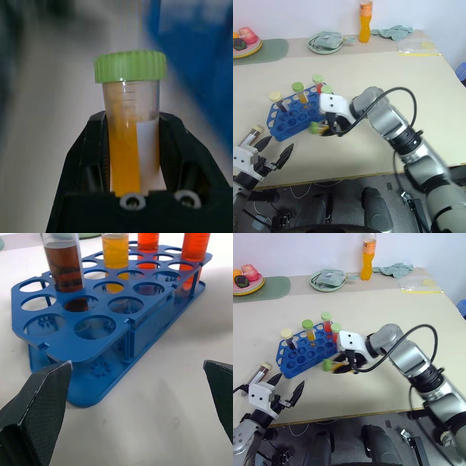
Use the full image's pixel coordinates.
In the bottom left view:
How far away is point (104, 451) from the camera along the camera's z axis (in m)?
0.11

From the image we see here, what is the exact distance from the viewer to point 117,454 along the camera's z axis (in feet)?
0.36

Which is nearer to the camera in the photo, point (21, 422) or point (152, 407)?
point (21, 422)

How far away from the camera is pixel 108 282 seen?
7.35 inches

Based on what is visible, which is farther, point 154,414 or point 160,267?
point 160,267

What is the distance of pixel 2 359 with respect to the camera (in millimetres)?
172

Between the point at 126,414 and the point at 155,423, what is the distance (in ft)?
0.07

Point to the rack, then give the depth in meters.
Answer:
[111, 335], 0.121 meters

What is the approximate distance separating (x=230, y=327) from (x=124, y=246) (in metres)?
0.14

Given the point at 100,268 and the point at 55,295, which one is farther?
the point at 100,268

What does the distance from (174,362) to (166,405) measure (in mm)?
43

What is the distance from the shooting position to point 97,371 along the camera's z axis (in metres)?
0.15

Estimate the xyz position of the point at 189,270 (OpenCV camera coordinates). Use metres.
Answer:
(0.076, -0.083, 0.199)

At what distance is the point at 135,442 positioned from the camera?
4.51 inches

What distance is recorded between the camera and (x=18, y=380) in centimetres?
15.4

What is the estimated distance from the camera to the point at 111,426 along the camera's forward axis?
0.12 metres

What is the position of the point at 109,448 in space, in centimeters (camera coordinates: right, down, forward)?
(-0.4, 5.8, 11.2)

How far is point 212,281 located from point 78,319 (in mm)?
228
